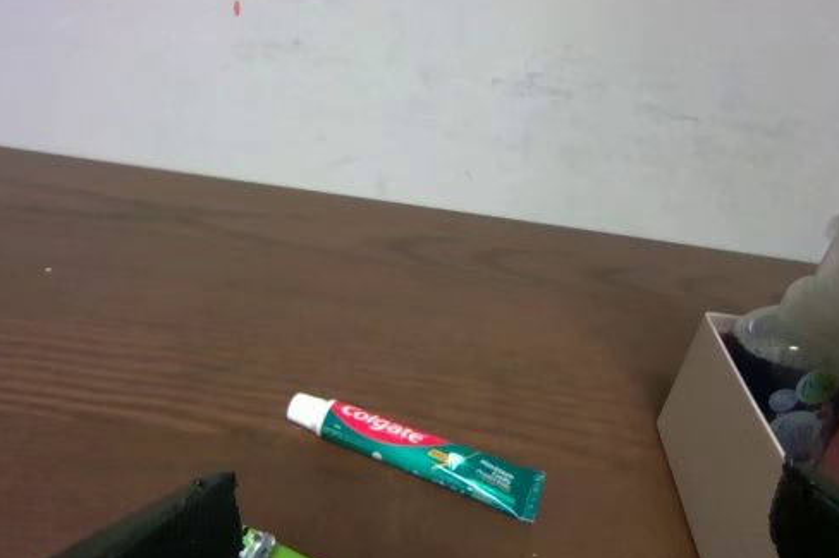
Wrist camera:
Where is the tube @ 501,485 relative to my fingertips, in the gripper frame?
Right: 0.1 inches, down: 5.8 inches, forward: 6.0 inches
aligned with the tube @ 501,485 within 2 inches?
No
